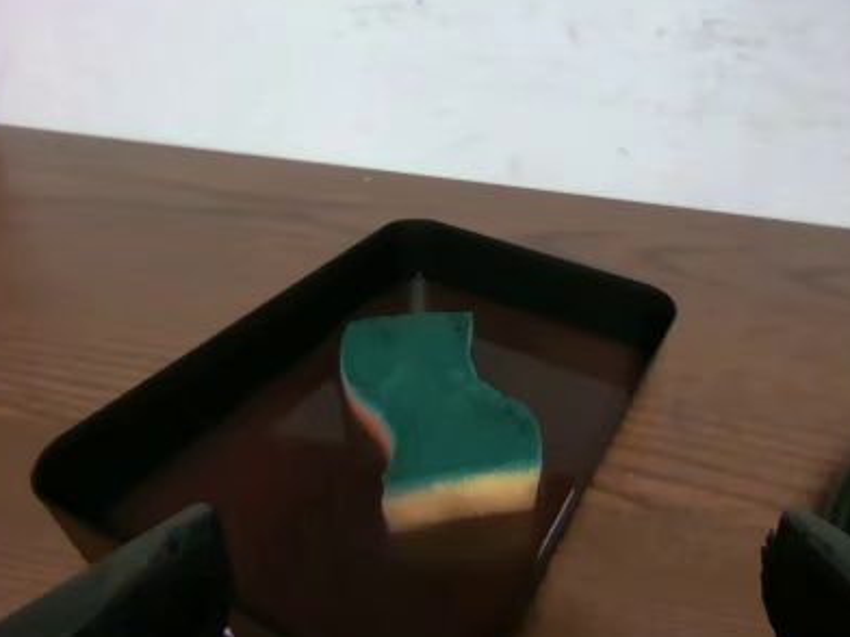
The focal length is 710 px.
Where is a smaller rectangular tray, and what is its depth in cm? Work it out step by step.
Location: (226, 434)
Edge pixels: (199, 348), (561, 529)
Size in pixels = sqrt((561 - 199)**2 + (529 - 348)**2) = 405 px
True size ~ 18.2 cm
Depth = focal length * true size / size in pixels = 710 * 18.2 / 405 = 31.9 cm
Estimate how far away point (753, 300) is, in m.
0.483
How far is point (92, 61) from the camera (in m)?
0.608
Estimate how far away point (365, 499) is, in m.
0.304
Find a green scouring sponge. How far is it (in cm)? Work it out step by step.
Location: (458, 436)
Edge pixels: (365, 428), (517, 403)
Size in pixels = sqrt((517 - 365)**2 + (428 - 403)**2) = 154 px
True size ~ 6.9 cm
Depth = focal length * true size / size in pixels = 710 * 6.9 / 154 = 31.8 cm
